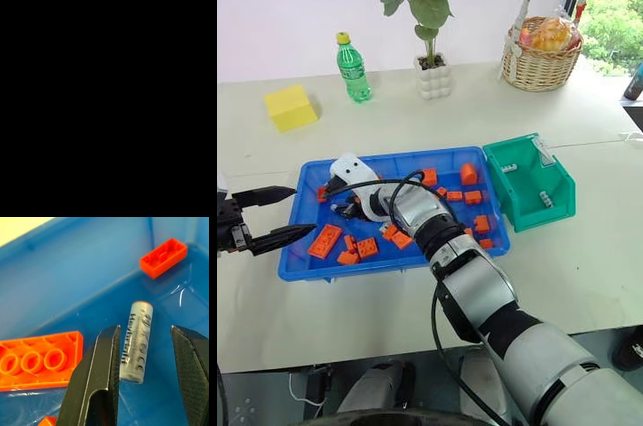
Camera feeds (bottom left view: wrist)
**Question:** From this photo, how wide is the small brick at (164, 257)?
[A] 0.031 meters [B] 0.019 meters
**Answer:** B

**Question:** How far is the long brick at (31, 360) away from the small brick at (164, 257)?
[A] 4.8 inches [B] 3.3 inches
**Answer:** A

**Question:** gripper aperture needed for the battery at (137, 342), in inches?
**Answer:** 0.6 inches.

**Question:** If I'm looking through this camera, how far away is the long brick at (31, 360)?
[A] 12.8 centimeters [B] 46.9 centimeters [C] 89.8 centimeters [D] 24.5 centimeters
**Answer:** A

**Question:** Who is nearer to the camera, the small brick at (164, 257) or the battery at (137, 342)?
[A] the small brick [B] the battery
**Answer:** B

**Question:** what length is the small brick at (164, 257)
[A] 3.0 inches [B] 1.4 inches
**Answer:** B

